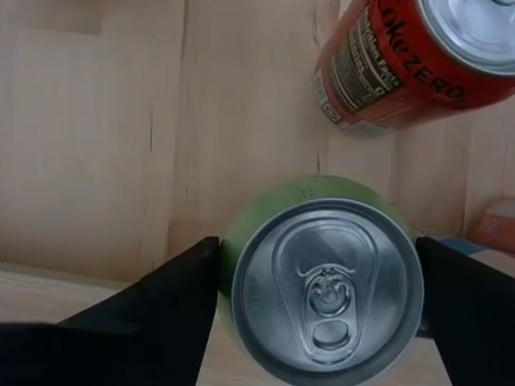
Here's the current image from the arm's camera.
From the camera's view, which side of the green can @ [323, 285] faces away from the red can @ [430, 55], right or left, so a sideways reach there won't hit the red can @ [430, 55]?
Left
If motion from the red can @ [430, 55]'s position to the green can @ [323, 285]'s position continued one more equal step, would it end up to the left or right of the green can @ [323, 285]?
Left
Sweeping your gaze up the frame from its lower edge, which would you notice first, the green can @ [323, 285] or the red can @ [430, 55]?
The green can
